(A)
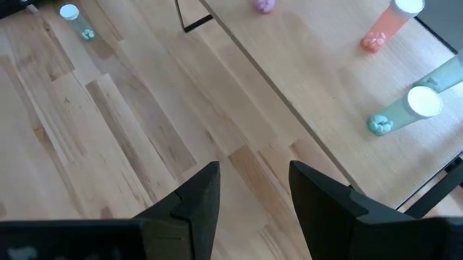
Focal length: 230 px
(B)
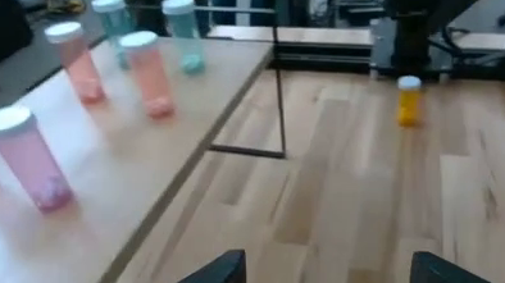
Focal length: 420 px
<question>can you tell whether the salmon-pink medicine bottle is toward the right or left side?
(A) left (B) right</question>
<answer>(A)</answer>
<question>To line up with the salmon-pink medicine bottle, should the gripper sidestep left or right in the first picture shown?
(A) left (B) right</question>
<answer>(B)</answer>
